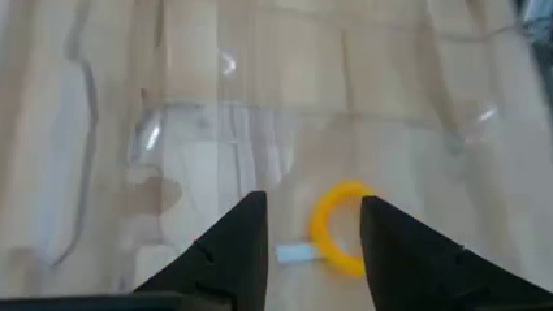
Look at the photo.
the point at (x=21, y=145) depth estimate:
10 in
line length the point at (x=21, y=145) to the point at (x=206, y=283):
9 in
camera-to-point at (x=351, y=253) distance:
10 in
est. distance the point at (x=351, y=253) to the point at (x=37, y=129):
8 in
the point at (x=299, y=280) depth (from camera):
10 in
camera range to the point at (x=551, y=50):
15 in
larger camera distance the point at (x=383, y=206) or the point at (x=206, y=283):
the point at (x=383, y=206)
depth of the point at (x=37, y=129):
10 in
